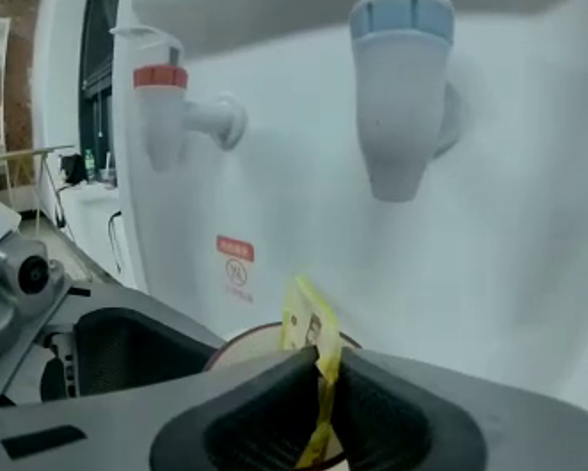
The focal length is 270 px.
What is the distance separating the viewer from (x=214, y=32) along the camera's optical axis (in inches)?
5.33

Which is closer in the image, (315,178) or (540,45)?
(540,45)

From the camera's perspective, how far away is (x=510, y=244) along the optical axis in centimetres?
8.8

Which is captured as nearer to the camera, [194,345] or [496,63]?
[496,63]

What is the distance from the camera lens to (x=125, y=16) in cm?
13.6

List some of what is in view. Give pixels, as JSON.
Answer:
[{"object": "water dispenser", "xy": [587, 148]}]

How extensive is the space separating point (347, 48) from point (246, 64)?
0.199 ft

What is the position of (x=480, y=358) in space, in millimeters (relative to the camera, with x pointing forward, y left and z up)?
(104, -86, -60)

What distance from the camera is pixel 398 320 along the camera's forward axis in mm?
125

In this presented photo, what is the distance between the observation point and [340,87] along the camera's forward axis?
113mm

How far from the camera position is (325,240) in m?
0.139

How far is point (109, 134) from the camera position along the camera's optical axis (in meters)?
1.729

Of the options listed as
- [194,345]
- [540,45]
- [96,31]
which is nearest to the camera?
[540,45]

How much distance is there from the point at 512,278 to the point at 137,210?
235 millimetres

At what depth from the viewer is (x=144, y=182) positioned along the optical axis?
18.6cm

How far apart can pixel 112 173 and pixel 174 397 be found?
6.177 ft

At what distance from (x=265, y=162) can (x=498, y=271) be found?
12.8 cm

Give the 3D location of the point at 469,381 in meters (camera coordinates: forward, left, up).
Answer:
(0.071, -0.055, -0.048)
